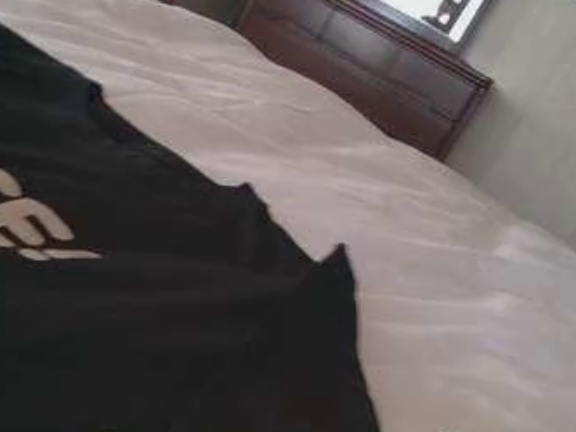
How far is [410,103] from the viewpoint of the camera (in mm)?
3055

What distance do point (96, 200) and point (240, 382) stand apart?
0.17 m

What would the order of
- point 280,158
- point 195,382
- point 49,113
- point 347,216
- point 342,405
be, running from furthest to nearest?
point 280,158 → point 347,216 → point 49,113 → point 342,405 → point 195,382

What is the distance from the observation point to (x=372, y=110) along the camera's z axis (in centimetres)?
310.3

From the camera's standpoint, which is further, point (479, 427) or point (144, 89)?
point (144, 89)

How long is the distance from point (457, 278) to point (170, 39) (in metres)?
0.79

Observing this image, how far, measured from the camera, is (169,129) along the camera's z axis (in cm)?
62.1

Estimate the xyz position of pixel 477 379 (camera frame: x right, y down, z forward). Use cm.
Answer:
(13.3, 11.5, 47.4)

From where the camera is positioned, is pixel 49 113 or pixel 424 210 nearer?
pixel 49 113

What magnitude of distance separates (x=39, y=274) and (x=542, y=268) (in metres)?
0.69

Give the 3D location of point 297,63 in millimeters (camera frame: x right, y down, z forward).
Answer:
(38, -683, 3176)

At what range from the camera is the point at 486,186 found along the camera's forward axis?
3456 millimetres

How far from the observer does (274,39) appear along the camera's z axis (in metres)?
3.20

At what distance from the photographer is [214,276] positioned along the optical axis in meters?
0.40

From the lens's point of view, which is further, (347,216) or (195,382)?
(347,216)

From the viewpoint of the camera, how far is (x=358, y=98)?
3116mm

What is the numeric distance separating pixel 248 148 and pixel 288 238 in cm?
22.4

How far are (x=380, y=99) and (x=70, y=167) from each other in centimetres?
274.9

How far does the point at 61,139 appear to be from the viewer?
0.46m

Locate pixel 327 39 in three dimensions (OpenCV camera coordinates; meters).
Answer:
(0.168, -0.777, 3.131)

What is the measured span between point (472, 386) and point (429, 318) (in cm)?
9.7

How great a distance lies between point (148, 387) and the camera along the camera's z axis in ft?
0.90

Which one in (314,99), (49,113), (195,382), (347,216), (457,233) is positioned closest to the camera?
(195,382)
